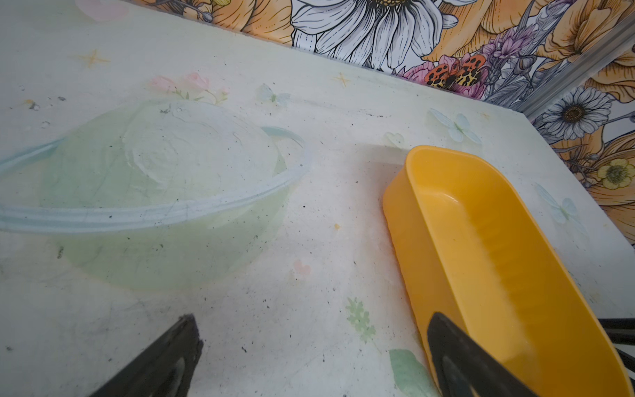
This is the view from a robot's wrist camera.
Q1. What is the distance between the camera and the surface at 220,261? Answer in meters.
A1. 0.192 m, roughly.

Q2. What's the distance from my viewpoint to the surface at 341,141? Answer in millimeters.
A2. About 320 mm.

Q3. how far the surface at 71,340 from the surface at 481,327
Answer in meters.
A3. Somewhere around 0.341 m.

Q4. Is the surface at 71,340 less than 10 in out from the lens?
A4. yep

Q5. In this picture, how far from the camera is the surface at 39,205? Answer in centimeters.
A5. Estimated at 16.8 cm.

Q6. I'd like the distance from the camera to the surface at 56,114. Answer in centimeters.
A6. 20.4 cm from the camera.

